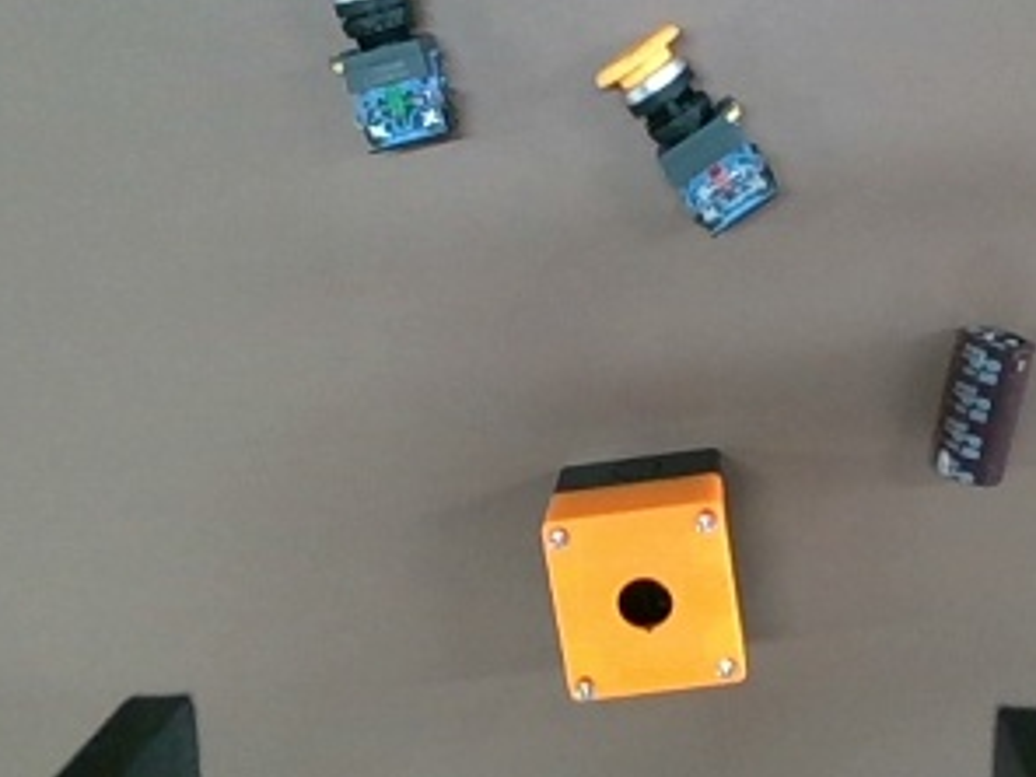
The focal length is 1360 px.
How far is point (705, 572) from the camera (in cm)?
52.9
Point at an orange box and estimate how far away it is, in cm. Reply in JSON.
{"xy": [638, 558], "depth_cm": 52.9}
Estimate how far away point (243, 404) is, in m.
0.585
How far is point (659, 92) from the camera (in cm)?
53.0
